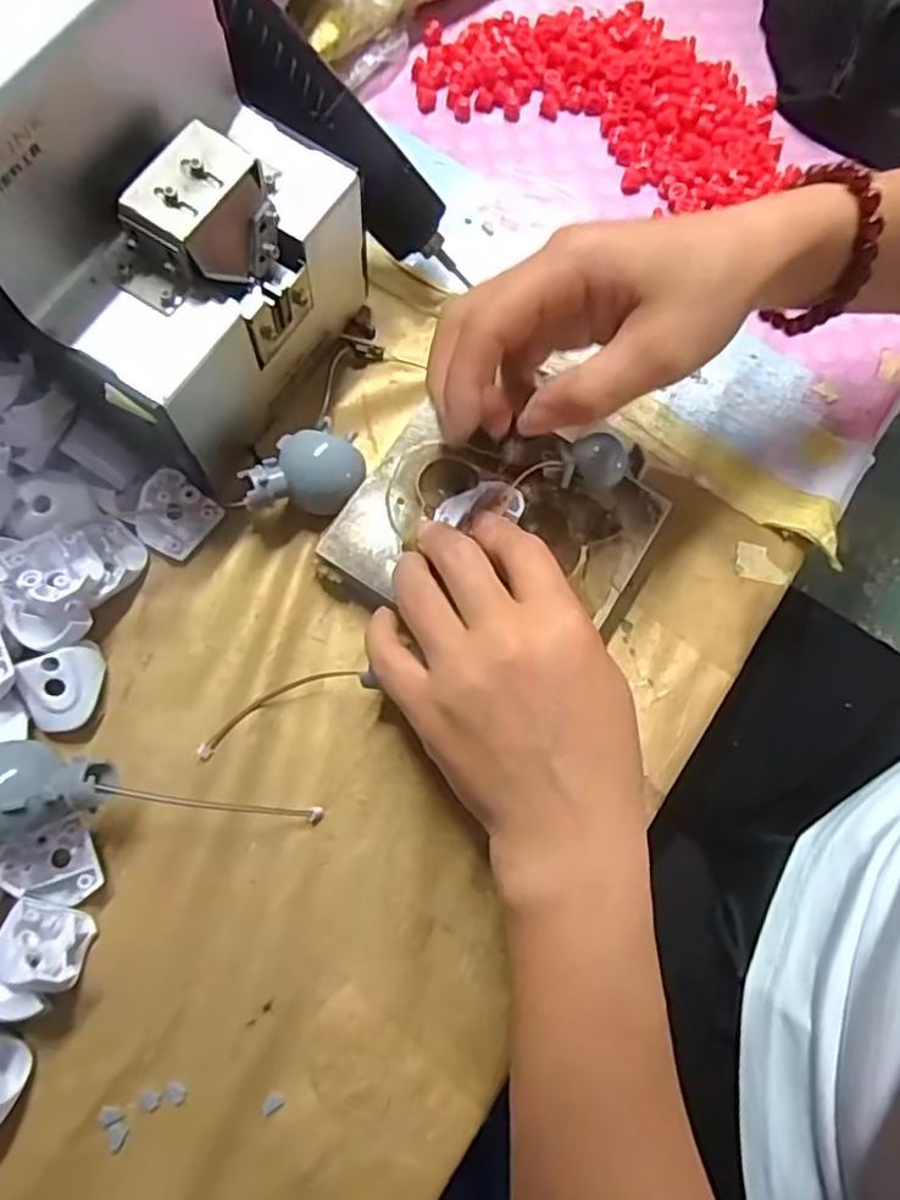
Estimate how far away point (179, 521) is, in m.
0.301
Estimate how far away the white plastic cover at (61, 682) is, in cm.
28.5
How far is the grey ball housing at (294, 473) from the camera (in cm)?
30.6
